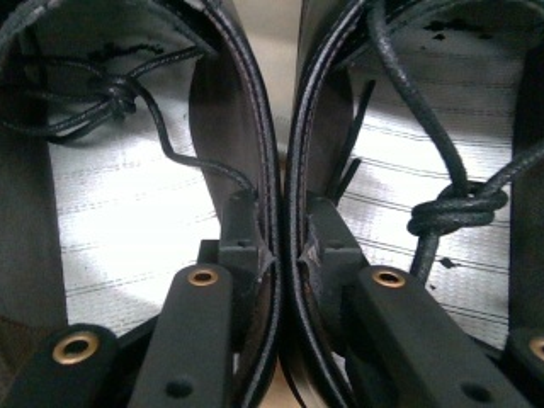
Q1. Which is nearer to us in this shot, the spot at pixel x=174, y=73 or the spot at pixel x=92, y=243?
A1. spot at pixel x=92, y=243

Q2. Which is nearer to us in this shot, the spot at pixel x=368, y=230 or the spot at pixel x=235, y=264?
A2. spot at pixel x=235, y=264

Q3. how far away is the spot at pixel x=126, y=206 from the camera in this shot
Report lengths in m. Digits only.
A3. 0.184

Q4. Checking: how far is the spot at pixel x=459, y=53 from my camera right now in m? Digits only.
A4. 0.206

Q5. Now find how far the spot at pixel x=459, y=53 is from the spot at pixel x=235, y=264. Report lengths in m. Digits only.
A5. 0.192

Q6. What's the depth to the spot at pixel x=140, y=199 in m? Digits only.
A6. 0.185

Q7. Taking depth into account, what's the distance between the spot at pixel x=174, y=73 and the spot at pixel x=92, y=243 in m? Digits only.
A7. 0.104

